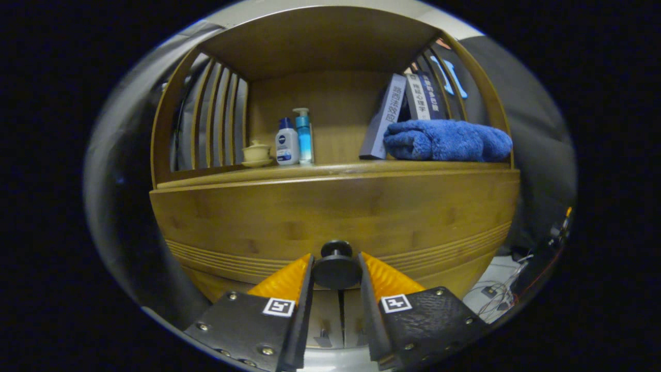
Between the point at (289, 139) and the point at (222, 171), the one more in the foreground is the point at (222, 171).
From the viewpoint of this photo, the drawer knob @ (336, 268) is 110 millimeters away.
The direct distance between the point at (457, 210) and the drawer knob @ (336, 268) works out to 127 millimeters.
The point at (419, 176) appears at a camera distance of 125 millimeters.
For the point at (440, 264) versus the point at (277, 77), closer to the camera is the point at (440, 264).
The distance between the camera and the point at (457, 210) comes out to 133 millimeters.
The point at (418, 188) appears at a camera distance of 128 millimeters.
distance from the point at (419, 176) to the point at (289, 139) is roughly 338 millimeters
